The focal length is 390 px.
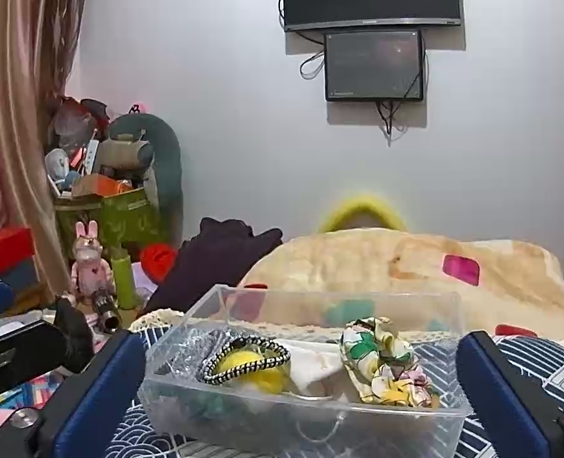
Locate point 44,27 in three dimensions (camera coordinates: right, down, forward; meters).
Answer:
(-1.306, -1.092, 1.643)

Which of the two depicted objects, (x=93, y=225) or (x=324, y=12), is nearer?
(x=93, y=225)

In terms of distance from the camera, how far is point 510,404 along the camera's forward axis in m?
0.07

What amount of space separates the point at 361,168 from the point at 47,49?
70.40 inches

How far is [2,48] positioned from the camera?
1379 millimetres

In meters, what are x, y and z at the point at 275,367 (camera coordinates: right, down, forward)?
(-0.005, 0.099, 0.270)

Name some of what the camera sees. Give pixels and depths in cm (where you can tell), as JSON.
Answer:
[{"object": "floral cloth", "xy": [383, 362], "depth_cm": 26.4}, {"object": "clear plastic box", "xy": [430, 444]}, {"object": "green bin", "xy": [120, 209], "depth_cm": 160.4}]

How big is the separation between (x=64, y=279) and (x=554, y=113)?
7.608ft

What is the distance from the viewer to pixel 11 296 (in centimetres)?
19.2

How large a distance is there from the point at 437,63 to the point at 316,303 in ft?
4.44

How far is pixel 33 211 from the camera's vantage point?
160.7 centimetres

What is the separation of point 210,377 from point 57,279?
1774mm

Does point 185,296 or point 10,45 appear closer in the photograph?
point 185,296

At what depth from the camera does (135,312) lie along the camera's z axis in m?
1.07

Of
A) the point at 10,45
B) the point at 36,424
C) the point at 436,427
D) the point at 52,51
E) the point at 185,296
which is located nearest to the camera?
the point at 36,424

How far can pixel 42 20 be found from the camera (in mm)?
1596

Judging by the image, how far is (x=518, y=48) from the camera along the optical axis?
48.31 inches

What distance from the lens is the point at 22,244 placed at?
103.7 cm
